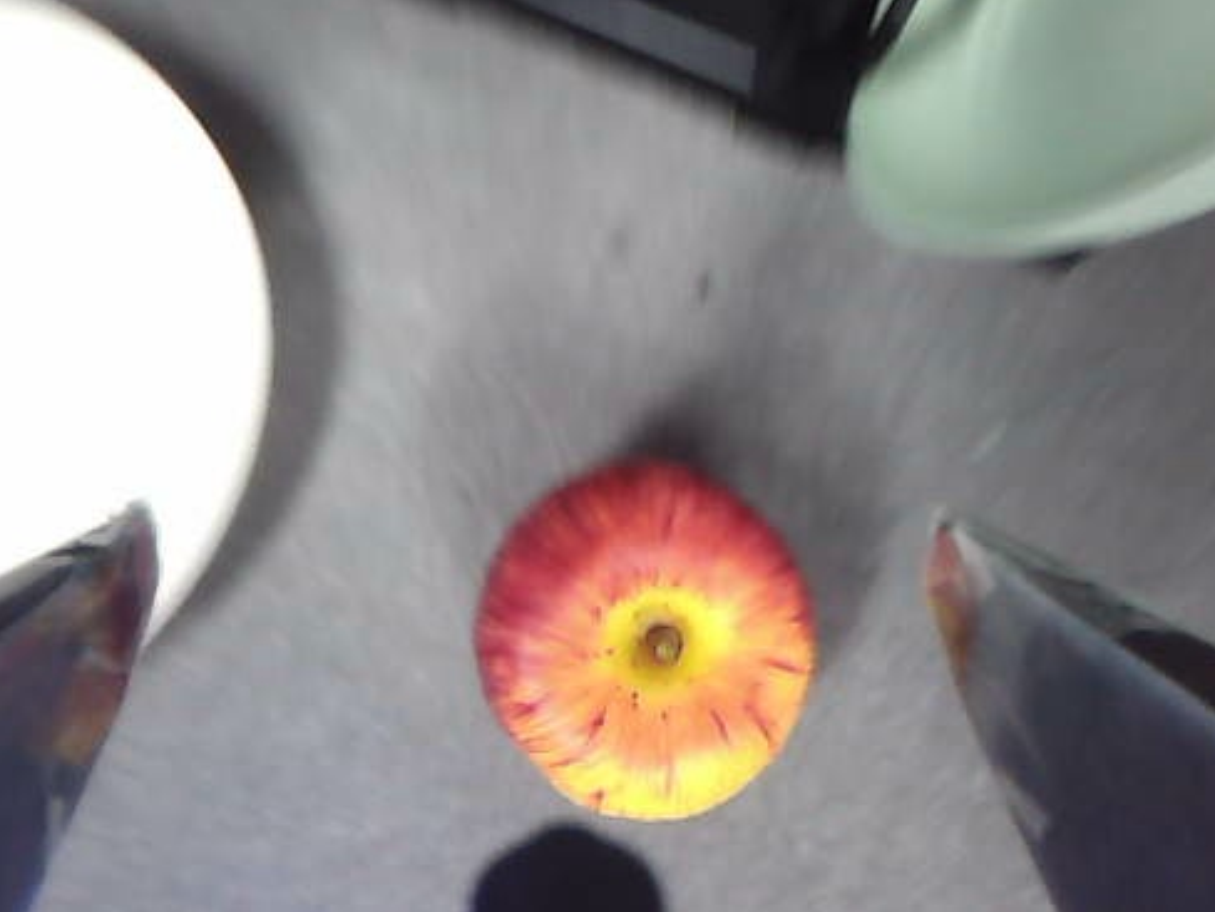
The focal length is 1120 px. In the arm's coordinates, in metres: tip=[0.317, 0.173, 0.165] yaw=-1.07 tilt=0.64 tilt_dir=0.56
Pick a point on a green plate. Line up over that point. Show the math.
Green plate: pixel (1089, 31)
Going straight down, the gripper lands at: (563, 576)
Offset right in the picture ≈ 0.106 m
Offset up in the picture ≈ 0.108 m
Picture right, in the arm's axes = (cos(yaw), sin(yaw)) = (cos(-1.07), sin(-1.07)) = (0.480, -0.877)
Picture up, in the arm's axes = (-sin(yaw), cos(yaw)) = (0.877, 0.480)
Move = offset right × picture right + offset up × picture up = 0.106 × (0.480, -0.877) + 0.108 × (0.877, 0.480) = (0.146, -0.041) m
Target = tip + move = (0.317, 0.173) + (0.146, -0.041) = (0.463, 0.132) m
Length of the move = √(0.146² + (-0.041)²) = 0.152 m
Lined up already (within 0.02 m)? 0.152 ≥ 0.02, so no
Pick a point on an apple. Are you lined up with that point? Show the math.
Apple: pixel (647, 639)
Going straight down, the gripper lands at: (563, 576)
Offset right in the picture ≈ 0.016 m
Offset up in the picture ≈ -0.012 m
Picture right, in the arm's axes = (cos(yaw), sin(yaw)) = (cos(-1.07), sin(-1.07)) = (0.480, -0.877)
Picture up, in the arm's axes = (-sin(yaw), cos(yaw)) = (0.877, 0.480)
Move = offset right × picture right + offset up × picture up = 0.016 × (0.480, -0.877) + (-0.012) × (0.877, 0.480) = (-0.003, -0.020) m
Target = tip + move = (0.317, 0.173) + (-0.003, -0.020) = (0.314, 0.153) m
Length of the move = √((-0.003)² + (-0.020)²) = 0.02022 m
Lined up (within 0.02 m)? 0.02022 ≥ 0.02, so no
